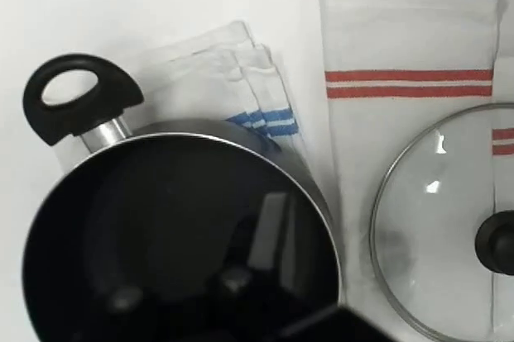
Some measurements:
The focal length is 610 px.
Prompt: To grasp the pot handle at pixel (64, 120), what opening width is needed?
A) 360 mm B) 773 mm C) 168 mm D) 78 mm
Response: D

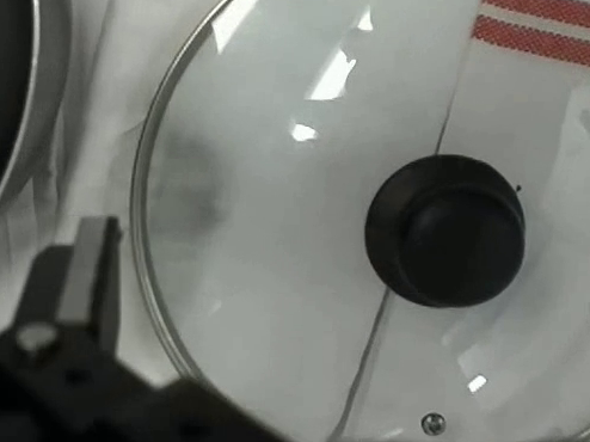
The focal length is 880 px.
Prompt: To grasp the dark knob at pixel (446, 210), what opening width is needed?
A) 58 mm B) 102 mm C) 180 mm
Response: A

